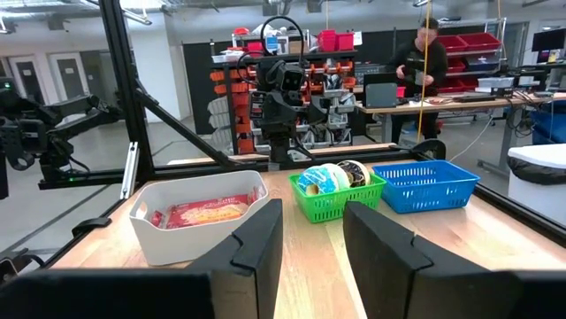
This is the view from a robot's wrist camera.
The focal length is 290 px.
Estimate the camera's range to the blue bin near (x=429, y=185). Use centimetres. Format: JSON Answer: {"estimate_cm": 47.0}
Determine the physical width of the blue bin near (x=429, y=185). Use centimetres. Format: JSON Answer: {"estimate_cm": 15.1}
